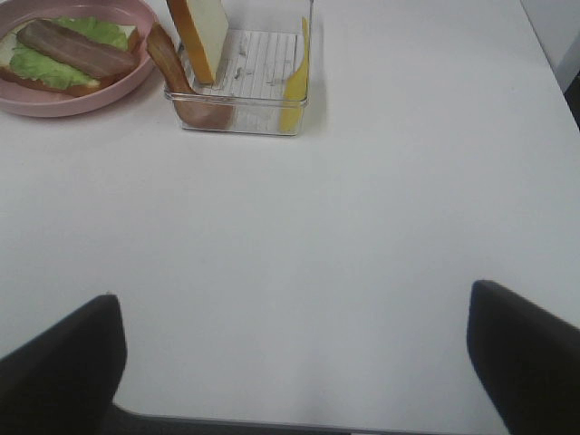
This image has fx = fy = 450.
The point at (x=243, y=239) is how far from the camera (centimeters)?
38.0 centimeters
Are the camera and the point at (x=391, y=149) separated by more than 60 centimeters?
no
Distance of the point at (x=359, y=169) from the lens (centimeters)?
42.8 centimeters
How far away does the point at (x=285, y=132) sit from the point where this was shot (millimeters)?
446 millimeters
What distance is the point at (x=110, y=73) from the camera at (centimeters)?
45.9 centimeters
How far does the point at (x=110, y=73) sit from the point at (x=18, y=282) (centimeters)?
22.0 centimeters
